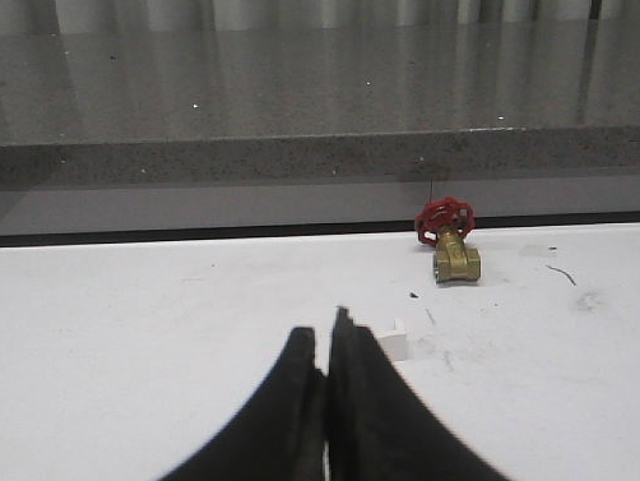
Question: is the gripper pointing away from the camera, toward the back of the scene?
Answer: yes, its dark fingers point away from the camera.

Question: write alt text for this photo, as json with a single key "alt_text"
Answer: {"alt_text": "a robot gripper's dark fingers over a white surface, with a brass valve with a red handle and a small white object nearby"}

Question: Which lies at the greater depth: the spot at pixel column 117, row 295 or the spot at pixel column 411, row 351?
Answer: the spot at pixel column 117, row 295

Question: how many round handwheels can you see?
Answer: just one

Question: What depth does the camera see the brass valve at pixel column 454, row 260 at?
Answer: around 486 millimeters

